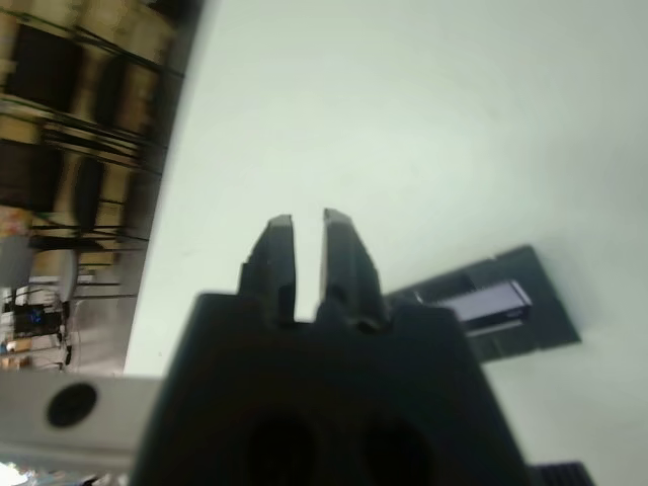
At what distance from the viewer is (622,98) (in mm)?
151

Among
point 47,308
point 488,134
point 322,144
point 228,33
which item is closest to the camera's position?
point 488,134

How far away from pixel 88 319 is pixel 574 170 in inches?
157.68

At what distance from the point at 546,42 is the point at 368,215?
153 millimetres

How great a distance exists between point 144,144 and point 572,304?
2.717m

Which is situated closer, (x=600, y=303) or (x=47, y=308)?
(x=600, y=303)

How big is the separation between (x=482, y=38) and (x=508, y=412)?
240 millimetres

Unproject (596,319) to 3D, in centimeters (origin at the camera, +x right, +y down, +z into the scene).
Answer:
(15.1, 3.9, 15.2)

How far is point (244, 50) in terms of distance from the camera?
1.240ft

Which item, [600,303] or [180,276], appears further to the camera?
[180,276]

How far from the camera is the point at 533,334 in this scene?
0.167m

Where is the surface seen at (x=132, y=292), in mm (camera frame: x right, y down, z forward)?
(-1425, 391, 2447)

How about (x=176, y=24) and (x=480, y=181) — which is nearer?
(x=480, y=181)

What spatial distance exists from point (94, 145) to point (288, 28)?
2.443 metres

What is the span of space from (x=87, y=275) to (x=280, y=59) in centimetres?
297.1

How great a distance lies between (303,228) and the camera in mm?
287

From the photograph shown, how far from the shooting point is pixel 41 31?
71.02 inches

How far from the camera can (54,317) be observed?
3.532 m

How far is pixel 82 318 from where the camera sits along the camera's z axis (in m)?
3.341

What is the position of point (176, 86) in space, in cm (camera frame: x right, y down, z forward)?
(-93.1, -113.8, 214.7)

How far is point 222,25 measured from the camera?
0.419 meters

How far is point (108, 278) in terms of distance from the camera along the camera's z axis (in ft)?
8.714

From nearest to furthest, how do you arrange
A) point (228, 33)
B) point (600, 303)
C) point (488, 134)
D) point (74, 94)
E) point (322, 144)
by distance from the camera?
point (600, 303) → point (488, 134) → point (322, 144) → point (228, 33) → point (74, 94)
